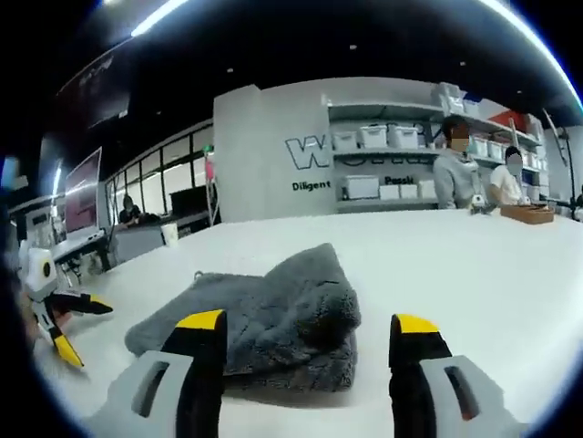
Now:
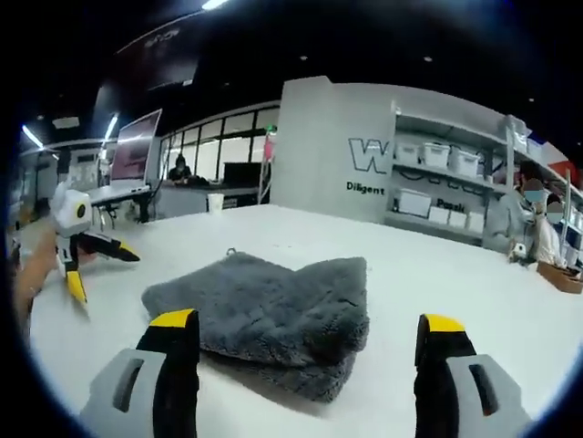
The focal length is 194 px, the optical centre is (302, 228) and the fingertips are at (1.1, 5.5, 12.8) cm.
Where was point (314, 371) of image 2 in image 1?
[322, 361]
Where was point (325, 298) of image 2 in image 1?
[305, 287]
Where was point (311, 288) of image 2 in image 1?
[287, 283]
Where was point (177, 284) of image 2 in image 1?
[155, 319]
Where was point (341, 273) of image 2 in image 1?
[311, 260]
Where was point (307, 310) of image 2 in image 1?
[292, 304]
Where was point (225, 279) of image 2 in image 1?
[200, 302]
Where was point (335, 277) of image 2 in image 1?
[307, 266]
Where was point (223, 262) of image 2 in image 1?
[193, 287]
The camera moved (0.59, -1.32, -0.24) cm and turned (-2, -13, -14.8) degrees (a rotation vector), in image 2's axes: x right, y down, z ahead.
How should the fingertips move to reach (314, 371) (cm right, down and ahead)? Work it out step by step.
Match in image 1: (322, 361)
Lens distortion: too large to triangulate
Depth ≈ 11.4 cm
Right of the camera ≈ 0.9 cm
Down from the camera ≈ 10.6 cm
Offset = (right, down, depth) - fingertips = (0.9, 10.6, 11.4) - (1.1, 5.5, 12.8) = (-0.2, 5.1, -1.4) cm
Would closing now pinch that exact spot? no
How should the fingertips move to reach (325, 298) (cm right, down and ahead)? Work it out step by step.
Match in image 1: (305, 287)
Lens distortion: too large to triangulate
Depth ≈ 16.4 cm
Right of the camera ≈ 2.1 cm
Down from the camera ≈ 6.3 cm
Offset = (right, down, depth) - fingertips = (2.1, 6.3, 16.4) - (1.1, 5.5, 12.8) = (1.0, 0.8, 3.6) cm
Would closing now pinch that exact spot? no
